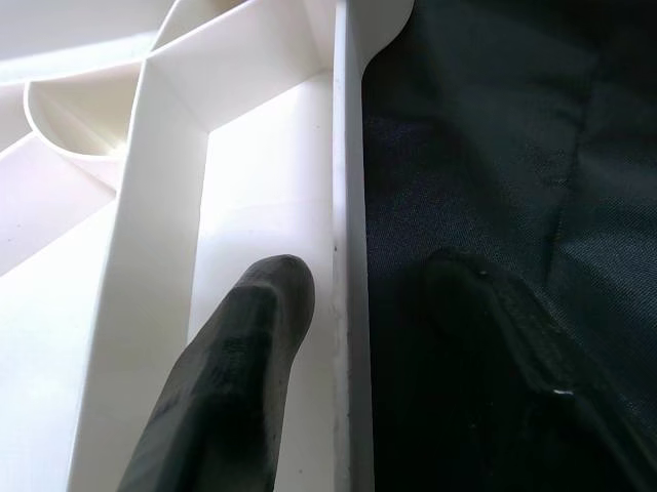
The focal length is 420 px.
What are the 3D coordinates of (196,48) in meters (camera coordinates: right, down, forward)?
(-0.044, -0.064, 0.135)

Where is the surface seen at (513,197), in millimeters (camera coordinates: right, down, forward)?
(49, -13, 112)

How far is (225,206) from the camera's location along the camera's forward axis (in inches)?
5.87

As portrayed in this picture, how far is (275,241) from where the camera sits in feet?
0.449

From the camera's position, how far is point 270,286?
79 millimetres

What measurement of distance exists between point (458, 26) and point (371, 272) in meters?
0.092

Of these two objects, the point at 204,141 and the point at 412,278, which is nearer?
the point at 412,278

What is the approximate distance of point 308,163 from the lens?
140 mm

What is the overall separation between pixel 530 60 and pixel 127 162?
0.415 feet

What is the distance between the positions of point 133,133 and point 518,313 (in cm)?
11.6

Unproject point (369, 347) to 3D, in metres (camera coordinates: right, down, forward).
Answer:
(0.009, 0.025, 0.101)

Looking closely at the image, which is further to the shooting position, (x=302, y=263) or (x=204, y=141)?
(x=204, y=141)

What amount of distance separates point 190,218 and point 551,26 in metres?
0.135

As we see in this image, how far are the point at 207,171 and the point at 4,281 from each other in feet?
0.288

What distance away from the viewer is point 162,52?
0.134 metres

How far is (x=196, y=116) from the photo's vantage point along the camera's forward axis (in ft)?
0.494

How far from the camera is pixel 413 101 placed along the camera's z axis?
5.31 inches

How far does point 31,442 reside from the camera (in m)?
0.124

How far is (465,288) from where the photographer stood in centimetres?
8.2

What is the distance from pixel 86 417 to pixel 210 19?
0.127 m
